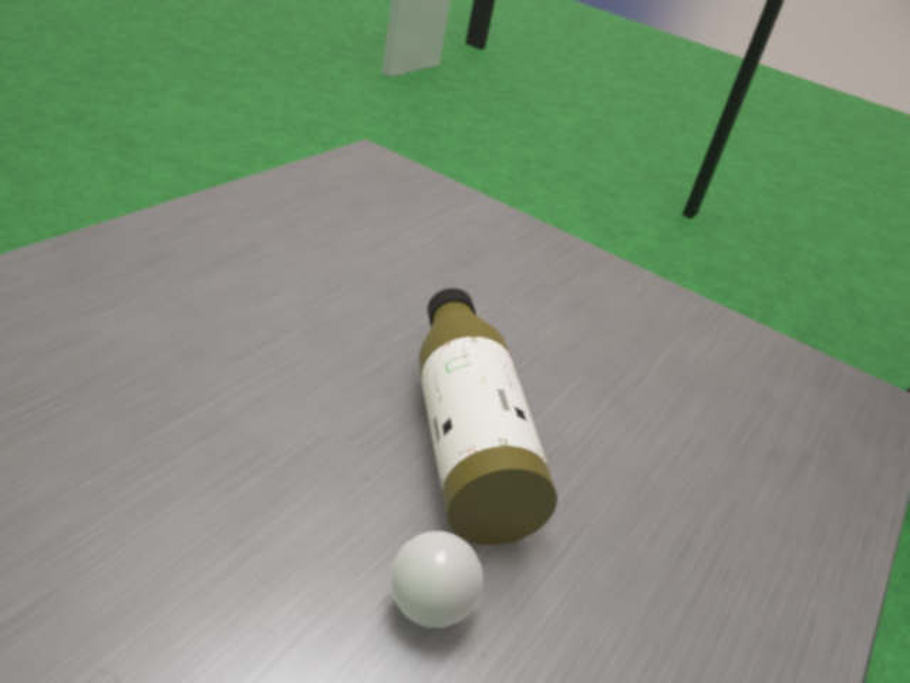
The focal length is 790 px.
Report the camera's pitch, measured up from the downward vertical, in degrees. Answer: About 55 deg.
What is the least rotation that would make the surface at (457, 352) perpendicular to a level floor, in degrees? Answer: About 62 deg.
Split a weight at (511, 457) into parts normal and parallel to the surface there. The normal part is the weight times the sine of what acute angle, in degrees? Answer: About 89 deg.
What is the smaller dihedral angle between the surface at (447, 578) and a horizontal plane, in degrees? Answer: About 37 deg.
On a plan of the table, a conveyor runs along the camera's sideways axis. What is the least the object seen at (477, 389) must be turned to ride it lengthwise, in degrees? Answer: About 81 deg.
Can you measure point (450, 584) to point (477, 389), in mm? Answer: About 110 mm.
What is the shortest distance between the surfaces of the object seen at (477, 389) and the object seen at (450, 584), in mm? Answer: About 16 mm.
